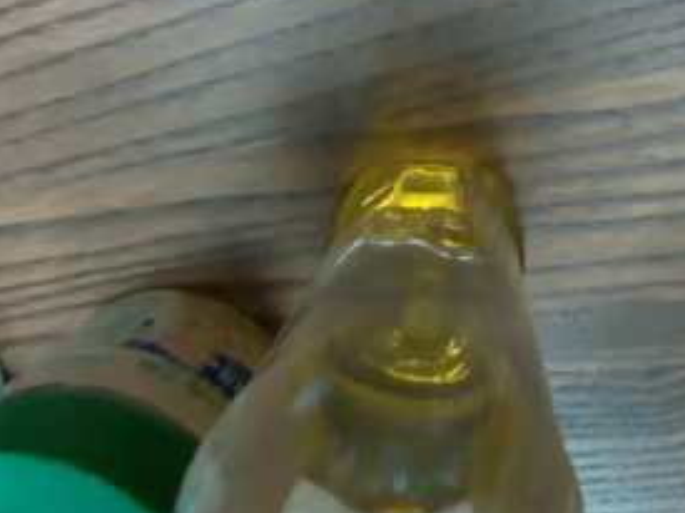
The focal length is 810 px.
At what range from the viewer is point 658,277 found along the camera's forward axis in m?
0.192

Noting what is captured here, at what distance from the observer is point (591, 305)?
0.196 meters

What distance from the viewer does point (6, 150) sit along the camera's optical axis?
0.206 metres

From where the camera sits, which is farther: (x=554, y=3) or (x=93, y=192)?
(x=93, y=192)

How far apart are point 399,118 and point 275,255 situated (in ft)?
0.152

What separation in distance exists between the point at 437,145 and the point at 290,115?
0.035 metres

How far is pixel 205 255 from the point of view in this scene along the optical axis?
0.679ft

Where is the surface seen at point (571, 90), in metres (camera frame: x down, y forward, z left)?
(-0.038, 0.182, -0.052)

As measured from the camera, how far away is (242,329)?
0.651ft

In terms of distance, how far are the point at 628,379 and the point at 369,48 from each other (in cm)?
10.4

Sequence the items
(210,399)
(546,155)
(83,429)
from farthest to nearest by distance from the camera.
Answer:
(546,155) > (210,399) > (83,429)

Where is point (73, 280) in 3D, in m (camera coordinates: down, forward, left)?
(0.006, 0.214, 0.070)

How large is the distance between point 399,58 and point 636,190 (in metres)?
0.063

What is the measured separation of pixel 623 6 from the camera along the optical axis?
176 millimetres

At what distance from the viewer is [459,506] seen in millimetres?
72

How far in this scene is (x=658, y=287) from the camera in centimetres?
19.3

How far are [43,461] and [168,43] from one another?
0.339 ft

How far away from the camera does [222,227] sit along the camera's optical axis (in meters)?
0.204

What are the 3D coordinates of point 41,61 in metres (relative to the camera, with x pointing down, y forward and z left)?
(-0.047, 0.199, 0.072)

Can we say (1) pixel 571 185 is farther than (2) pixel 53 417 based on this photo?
Yes

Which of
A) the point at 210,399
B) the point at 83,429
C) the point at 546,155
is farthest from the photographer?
the point at 546,155

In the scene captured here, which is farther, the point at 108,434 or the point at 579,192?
the point at 579,192
